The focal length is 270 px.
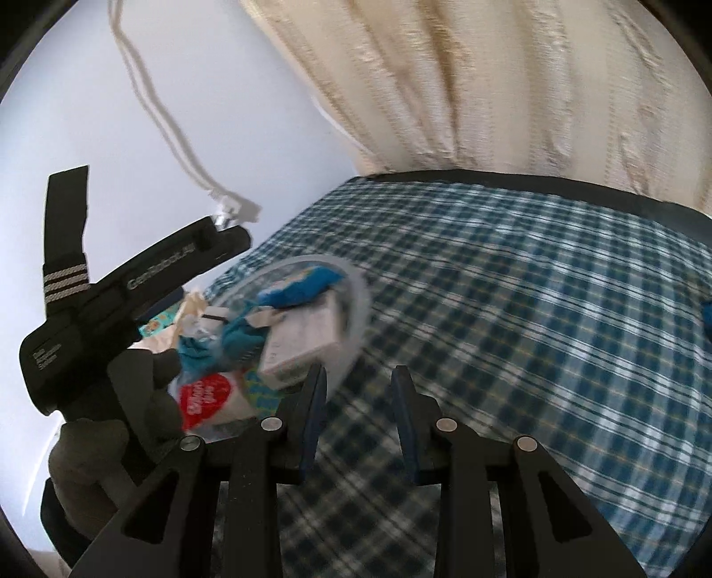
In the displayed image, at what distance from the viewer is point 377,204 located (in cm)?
41.6

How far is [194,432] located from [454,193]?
41.2cm

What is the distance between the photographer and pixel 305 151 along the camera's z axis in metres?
0.500

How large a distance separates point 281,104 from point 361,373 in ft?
1.721

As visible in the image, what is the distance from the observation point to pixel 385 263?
292 mm

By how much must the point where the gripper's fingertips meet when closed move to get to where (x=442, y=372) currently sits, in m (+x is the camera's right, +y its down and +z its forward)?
(0.057, 0.012, 0.046)

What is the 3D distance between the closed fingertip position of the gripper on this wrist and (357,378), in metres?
0.073

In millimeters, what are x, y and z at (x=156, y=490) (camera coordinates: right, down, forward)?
(-51, 48, 43)

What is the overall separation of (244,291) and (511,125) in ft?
1.399

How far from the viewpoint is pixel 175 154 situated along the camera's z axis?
13.44 inches

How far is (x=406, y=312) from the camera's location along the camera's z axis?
229 millimetres

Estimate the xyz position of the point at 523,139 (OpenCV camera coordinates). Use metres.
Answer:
(0.231, -0.224, 0.279)

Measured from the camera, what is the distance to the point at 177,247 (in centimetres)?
10.1

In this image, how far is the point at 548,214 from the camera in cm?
24.6

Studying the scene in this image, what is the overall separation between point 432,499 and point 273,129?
58.7cm

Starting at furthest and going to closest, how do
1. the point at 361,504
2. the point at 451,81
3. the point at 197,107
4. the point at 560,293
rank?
1. the point at 197,107
2. the point at 451,81
3. the point at 560,293
4. the point at 361,504

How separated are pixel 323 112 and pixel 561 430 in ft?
1.875

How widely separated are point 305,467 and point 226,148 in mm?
514

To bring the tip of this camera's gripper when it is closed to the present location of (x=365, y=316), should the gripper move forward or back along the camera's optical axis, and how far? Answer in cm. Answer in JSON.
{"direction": "forward", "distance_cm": 7.0}

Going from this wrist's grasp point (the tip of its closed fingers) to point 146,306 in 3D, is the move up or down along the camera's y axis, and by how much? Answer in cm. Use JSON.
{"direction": "up", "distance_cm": 3.4}

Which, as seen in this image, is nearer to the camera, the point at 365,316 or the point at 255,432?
the point at 255,432

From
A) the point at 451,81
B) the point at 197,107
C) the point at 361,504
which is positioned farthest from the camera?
the point at 197,107

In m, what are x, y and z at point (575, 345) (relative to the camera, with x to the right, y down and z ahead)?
(0.149, 0.030, 0.141)

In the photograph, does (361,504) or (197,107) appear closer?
(361,504)

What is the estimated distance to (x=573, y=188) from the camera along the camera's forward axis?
0.256m

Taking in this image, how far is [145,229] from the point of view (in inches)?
13.80

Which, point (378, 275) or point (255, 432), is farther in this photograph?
point (378, 275)
